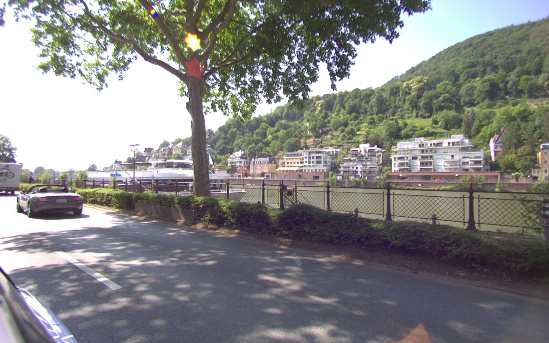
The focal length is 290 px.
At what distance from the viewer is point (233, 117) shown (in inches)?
854

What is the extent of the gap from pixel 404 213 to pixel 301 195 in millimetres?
4016

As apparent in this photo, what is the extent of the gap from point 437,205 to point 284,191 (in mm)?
5878

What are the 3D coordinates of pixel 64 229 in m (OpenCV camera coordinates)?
(-6.04, 1.68, 8.37)

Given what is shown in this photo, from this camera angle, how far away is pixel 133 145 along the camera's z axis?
20.8 meters

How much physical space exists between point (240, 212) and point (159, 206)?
463 centimetres

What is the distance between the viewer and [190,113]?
13.4 meters

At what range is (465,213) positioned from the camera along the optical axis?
8.12 metres

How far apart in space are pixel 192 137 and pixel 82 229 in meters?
5.38

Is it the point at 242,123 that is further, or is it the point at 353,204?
the point at 242,123

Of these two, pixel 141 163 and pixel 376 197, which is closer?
pixel 376 197

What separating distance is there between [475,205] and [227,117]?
17398 millimetres

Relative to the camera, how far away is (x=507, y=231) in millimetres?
7571

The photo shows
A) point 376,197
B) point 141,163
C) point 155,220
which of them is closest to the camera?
point 376,197

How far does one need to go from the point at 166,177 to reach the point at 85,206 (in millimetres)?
26783

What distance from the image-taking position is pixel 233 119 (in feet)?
71.4

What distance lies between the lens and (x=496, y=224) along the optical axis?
24.4 ft

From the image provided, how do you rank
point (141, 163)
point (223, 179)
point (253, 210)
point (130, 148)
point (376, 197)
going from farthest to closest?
point (141, 163) > point (223, 179) > point (130, 148) > point (376, 197) > point (253, 210)

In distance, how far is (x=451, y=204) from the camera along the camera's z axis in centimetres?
836

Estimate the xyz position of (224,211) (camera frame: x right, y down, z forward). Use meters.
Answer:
(-1.34, 1.17, 8.40)

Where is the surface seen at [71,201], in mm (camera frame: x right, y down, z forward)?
(-7335, 1117, 10524)

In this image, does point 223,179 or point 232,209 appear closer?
point 232,209

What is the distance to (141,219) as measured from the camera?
1098 centimetres
